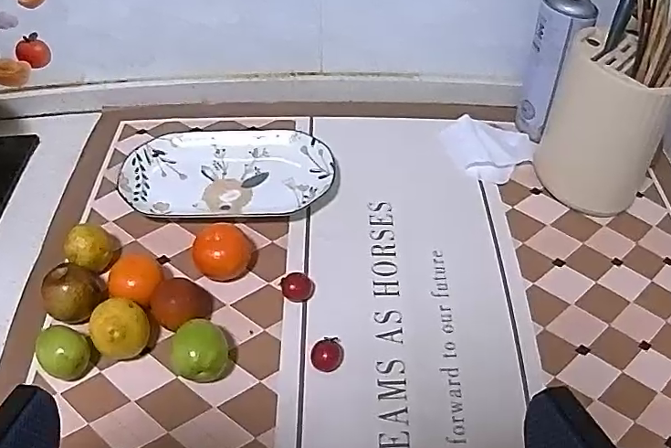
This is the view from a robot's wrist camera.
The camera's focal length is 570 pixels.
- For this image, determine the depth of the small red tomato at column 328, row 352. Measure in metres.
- about 0.551 metres
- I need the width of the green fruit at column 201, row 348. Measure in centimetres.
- about 5.7 centimetres
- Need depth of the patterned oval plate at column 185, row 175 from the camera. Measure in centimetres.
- about 73.5 centimetres
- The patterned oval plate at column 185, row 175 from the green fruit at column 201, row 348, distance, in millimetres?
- about 284 millimetres
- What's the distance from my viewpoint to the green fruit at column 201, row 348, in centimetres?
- about 52.6 centimetres
